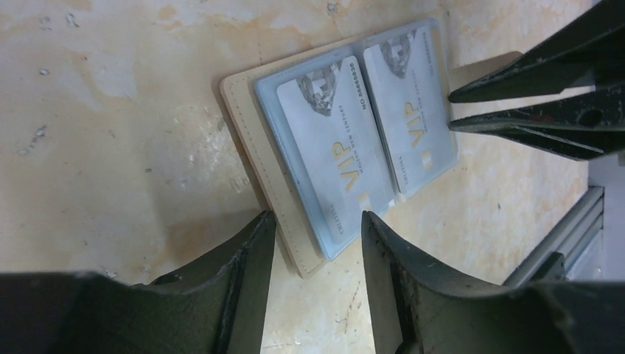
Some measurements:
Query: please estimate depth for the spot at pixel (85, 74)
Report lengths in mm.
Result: 107
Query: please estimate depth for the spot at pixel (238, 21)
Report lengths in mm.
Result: 137
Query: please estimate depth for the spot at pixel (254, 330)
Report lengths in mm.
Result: 98
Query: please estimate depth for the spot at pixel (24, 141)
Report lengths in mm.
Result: 99
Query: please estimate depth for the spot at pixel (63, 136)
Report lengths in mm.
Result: 105
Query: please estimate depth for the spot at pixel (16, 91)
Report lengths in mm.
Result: 97
